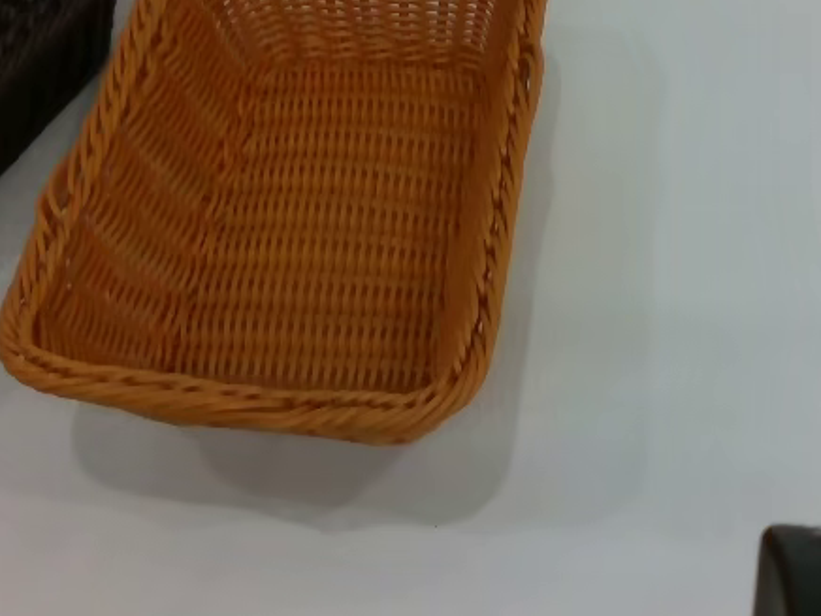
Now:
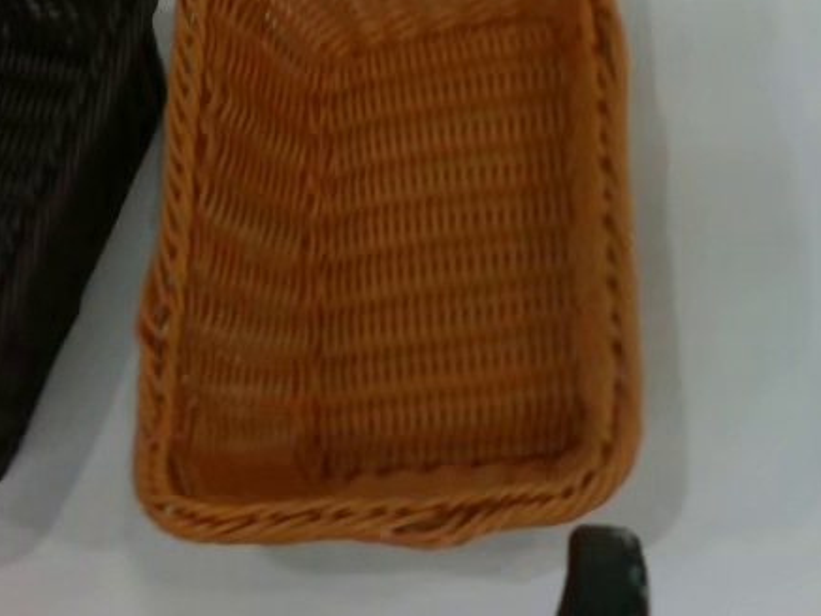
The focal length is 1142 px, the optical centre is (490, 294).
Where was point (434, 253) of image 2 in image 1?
[325, 233]
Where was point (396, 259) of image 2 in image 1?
[289, 230]
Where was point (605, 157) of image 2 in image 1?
[506, 156]
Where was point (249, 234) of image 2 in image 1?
[160, 168]
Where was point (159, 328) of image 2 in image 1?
[59, 209]
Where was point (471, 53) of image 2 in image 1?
[399, 84]
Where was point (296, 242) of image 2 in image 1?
[199, 195]
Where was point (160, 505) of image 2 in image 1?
[16, 352]
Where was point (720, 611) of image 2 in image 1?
[514, 588]
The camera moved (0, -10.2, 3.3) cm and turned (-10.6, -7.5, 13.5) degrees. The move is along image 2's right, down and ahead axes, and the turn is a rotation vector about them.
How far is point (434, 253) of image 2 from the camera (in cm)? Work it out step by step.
In image 1: (325, 233)
Lens distortion: small
Without the rotation = (325, 233) rotated by (10.6, 7.5, -13.5) degrees = (438, 44)
Parallax in y = 44 − 253 = -209 px
Pixels from centre = 44 − 294 = -250 px
Depth = (focal length × move down − pixels from centre × move ahead) / parallax = (1142 × (-10.2) − (-250) × 3.3) / (-209) = (-11648.4 − (-825)) / (-209) = -10823.4 / (-209) = 51.8 cm
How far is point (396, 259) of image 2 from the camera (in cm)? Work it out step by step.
In image 1: (289, 230)
Lens distortion: small
Without the rotation = (289, 230) rotated by (10.6, 7.5, -13.5) degrees = (402, 50)
Parallax in y = 50 − 259 = -209 px
Pixels from centre = 50 − 294 = -244 px
Depth = (focal length × move down − pixels from centre × move ahead) / parallax = (1142 × (-10.2) − (-244) × 3.3) / (-209) = (-11648.4 − (-805.2)) / (-209) = -10843.2 / (-209) = 51.9 cm
